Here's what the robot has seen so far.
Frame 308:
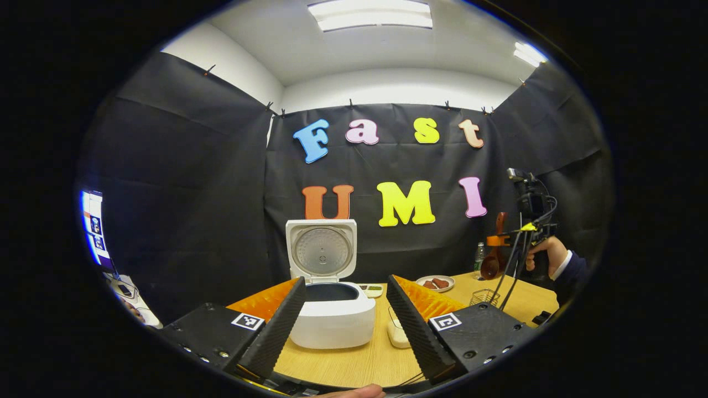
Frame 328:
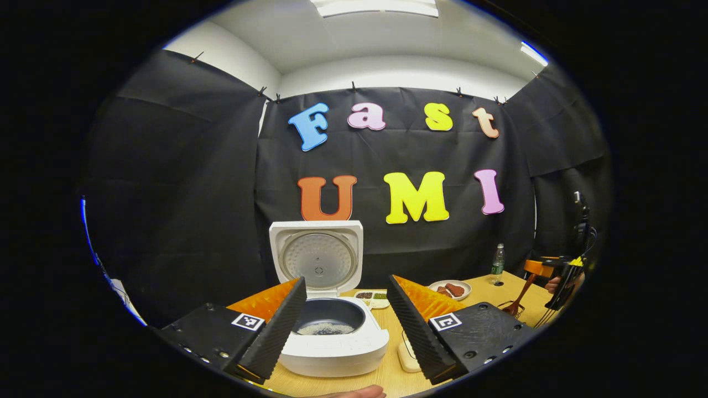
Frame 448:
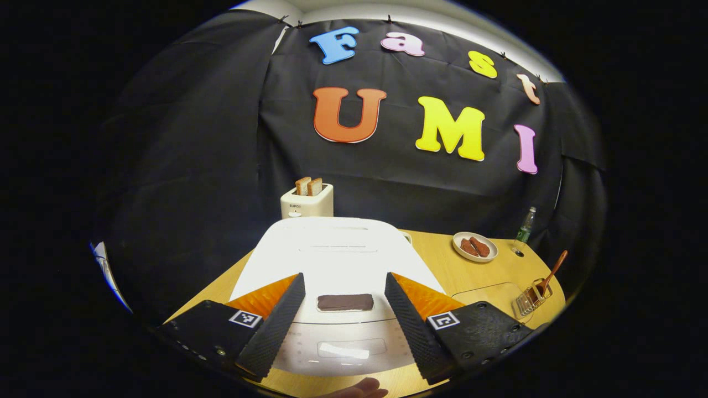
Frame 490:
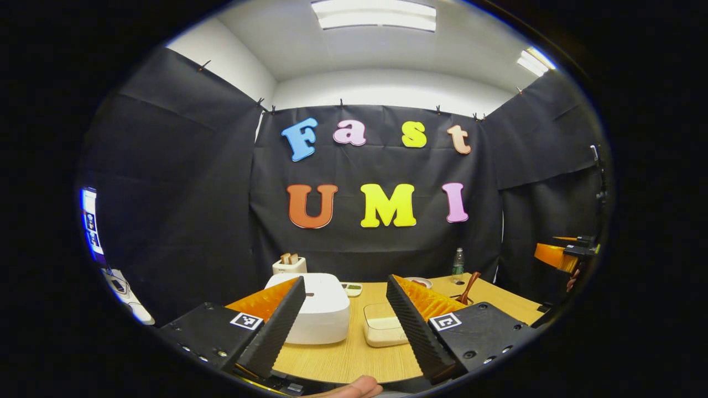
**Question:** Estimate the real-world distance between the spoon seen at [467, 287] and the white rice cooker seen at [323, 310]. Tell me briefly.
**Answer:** 0.464 metres

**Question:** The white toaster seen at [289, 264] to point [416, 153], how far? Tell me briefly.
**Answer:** Close to 1.079 metres.

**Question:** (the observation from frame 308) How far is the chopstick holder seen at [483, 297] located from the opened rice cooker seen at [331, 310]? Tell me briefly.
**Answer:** roughly 0.619 metres

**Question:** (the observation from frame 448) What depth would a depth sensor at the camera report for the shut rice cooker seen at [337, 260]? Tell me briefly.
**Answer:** It's roughly 0.220 metres from the lens.

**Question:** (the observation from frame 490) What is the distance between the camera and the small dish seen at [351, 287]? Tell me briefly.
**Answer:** I'd say 0.804 metres.

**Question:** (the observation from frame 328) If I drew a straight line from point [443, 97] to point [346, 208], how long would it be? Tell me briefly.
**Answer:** Roughly 1.096 metres in a straight line.

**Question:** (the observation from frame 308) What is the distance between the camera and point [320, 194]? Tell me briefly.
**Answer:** Close to 1.085 metres.

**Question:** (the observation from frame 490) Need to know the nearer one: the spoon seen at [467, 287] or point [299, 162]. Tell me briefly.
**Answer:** Looks like the spoon seen at [467, 287].

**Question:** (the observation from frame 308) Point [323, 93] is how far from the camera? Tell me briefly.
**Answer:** Close to 1.717 metres.

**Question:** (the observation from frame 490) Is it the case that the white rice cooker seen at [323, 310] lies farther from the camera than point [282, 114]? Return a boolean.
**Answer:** false

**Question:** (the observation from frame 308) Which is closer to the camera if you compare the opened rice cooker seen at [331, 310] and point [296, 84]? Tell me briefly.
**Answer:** The opened rice cooker seen at [331, 310].

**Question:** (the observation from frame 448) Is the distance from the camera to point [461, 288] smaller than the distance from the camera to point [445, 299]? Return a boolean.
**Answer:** false

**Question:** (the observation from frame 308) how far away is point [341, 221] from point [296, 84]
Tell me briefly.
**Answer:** I'd say 2.451 metres.

